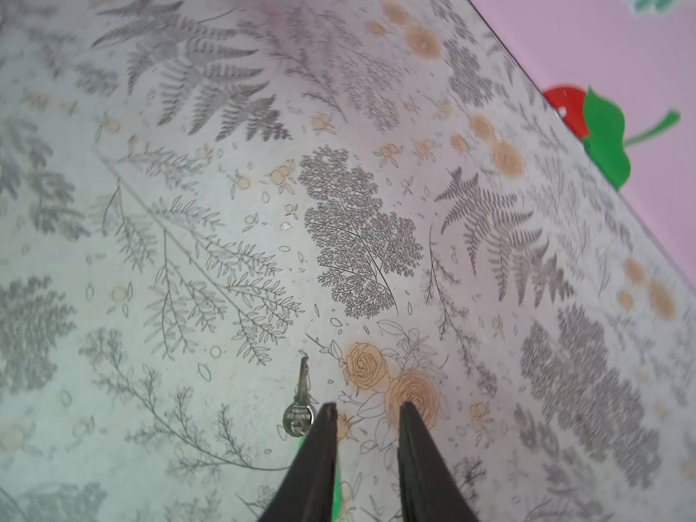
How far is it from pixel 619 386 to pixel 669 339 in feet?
0.314

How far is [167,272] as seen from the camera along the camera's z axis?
0.187 metres

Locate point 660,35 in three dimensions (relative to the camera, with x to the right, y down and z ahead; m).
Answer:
(0.305, -0.207, 0.260)

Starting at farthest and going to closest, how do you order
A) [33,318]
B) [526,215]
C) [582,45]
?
[582,45] > [526,215] > [33,318]

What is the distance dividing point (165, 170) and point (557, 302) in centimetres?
32.9

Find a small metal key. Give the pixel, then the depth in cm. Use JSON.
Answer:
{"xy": [301, 407], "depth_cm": 18.3}

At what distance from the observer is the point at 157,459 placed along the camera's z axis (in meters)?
0.162

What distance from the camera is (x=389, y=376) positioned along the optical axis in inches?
7.93

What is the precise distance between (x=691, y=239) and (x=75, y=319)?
57.0 cm

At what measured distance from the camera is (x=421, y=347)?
0.696ft

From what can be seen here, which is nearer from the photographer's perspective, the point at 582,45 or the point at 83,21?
the point at 83,21

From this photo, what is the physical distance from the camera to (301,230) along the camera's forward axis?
0.705 ft

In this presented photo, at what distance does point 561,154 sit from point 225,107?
13.58 inches

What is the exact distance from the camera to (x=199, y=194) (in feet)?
0.670

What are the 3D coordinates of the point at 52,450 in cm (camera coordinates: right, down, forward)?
(-14.3, 8.6, 15.4)

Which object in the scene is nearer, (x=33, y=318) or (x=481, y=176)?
(x=33, y=318)

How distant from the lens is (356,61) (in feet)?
0.893

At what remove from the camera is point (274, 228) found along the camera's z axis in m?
0.210
